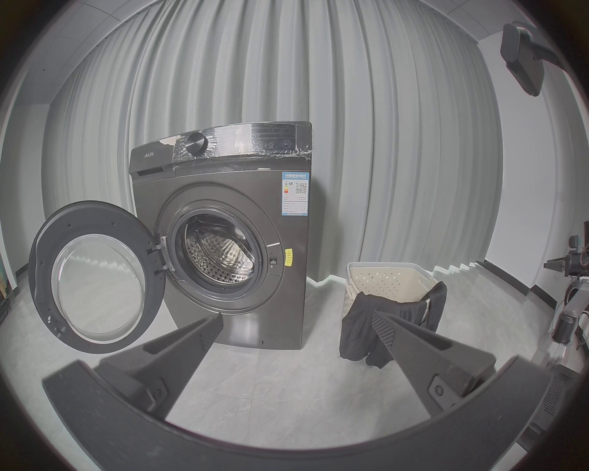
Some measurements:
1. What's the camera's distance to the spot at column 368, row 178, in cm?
87.9 cm, roughly.
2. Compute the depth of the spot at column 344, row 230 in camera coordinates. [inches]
That's 41.5 in.
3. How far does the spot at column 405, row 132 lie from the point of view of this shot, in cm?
The depth is 82.2 cm.
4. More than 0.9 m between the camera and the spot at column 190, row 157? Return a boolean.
False
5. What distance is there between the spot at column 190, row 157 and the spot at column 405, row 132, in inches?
My estimate is 48.3 in.
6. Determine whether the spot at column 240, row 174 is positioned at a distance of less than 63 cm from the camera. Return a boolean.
True
